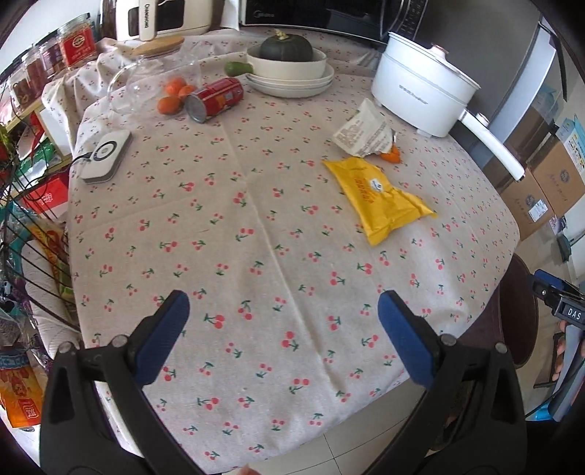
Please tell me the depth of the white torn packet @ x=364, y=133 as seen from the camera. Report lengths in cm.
Roughly 27.7 cm from the viewpoint.
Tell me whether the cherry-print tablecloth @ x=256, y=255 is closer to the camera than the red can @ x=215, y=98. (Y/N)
Y
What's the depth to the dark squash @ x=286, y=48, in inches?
Roughly 11.7 in from the viewpoint.
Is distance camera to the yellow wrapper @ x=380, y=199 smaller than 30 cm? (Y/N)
Y
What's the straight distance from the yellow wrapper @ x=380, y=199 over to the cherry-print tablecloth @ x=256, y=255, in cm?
About 15.7 cm.
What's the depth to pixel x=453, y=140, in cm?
Roughly 42.7 cm.
